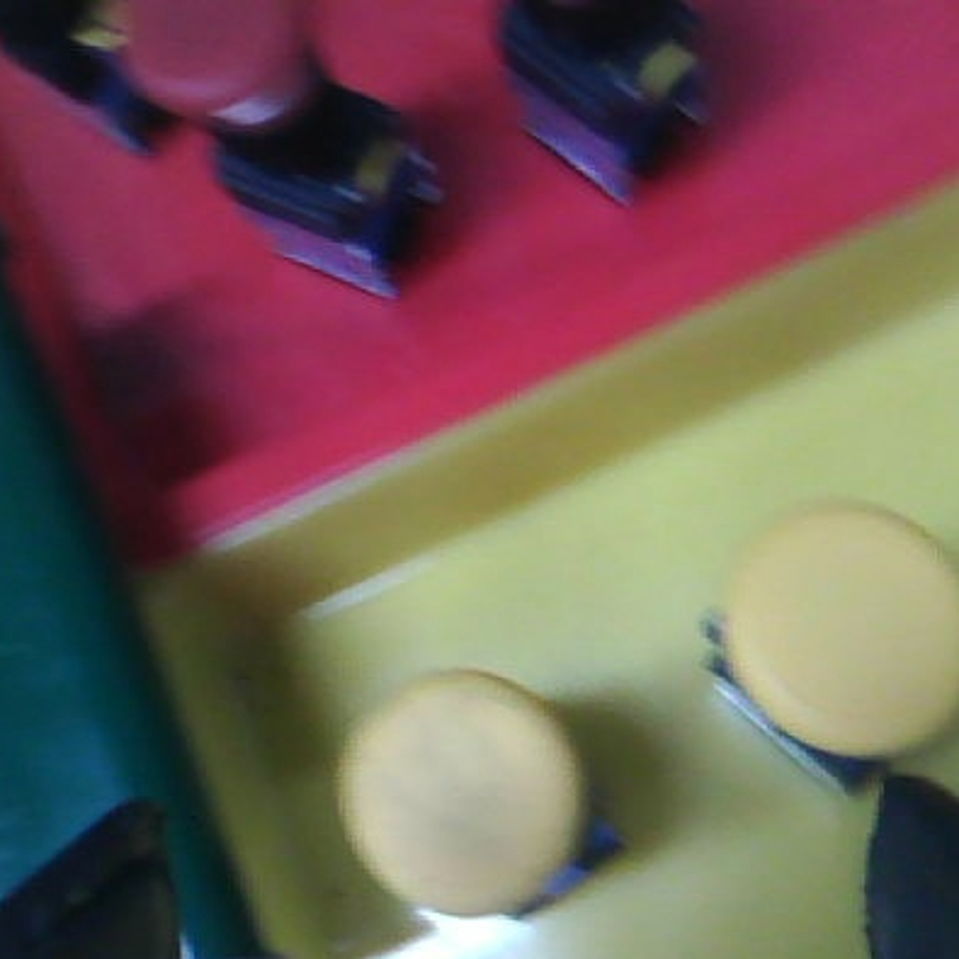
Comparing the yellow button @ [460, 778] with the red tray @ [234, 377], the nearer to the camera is the yellow button.
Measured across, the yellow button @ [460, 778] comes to 0.04 meters.
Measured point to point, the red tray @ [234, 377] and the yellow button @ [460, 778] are 0.14 meters apart.
